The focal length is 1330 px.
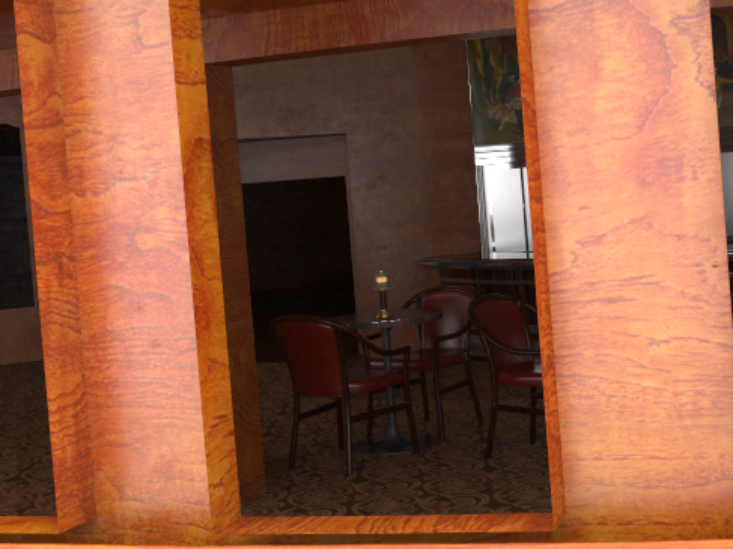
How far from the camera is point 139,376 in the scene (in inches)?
138

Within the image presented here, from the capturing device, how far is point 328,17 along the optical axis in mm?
5889

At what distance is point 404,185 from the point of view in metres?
14.4

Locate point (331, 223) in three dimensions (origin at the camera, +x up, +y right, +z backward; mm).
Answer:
(1079, -715, -28204)

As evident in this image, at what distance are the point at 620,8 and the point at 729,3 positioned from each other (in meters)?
2.49

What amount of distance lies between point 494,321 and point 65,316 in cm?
373

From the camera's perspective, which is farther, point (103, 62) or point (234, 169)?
point (234, 169)

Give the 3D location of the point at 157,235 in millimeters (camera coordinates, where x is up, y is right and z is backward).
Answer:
(101, -528, -3452)

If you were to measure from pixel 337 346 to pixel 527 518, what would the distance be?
12.0 feet

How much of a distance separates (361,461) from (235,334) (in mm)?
1147

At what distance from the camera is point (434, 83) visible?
1444cm

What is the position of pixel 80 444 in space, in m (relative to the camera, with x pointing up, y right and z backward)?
(-0.43, -0.73, -3.54)

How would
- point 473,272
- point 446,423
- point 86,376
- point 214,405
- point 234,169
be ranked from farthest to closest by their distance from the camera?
1. point 473,272
2. point 446,423
3. point 234,169
4. point 86,376
5. point 214,405

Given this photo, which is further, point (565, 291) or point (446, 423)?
point (446, 423)

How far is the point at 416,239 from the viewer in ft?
47.5

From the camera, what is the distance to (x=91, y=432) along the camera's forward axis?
11.7 feet

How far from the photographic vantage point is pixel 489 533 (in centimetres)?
322

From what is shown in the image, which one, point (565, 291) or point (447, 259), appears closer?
point (565, 291)

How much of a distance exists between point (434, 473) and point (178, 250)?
3442mm

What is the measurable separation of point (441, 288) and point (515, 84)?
23.1ft

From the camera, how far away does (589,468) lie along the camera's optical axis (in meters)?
3.13

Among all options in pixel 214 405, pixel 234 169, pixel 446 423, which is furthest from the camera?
pixel 446 423

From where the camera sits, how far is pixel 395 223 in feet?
47.5
